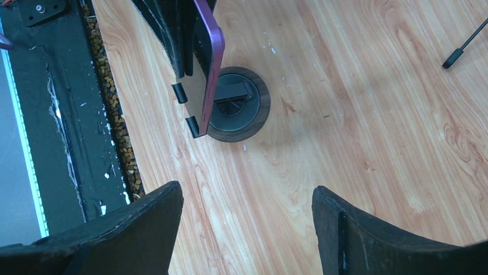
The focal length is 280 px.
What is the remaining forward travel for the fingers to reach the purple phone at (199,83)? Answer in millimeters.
109 mm
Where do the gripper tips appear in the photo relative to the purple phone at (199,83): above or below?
Below
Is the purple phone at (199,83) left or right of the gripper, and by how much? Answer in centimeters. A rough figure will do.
Left: 4 cm
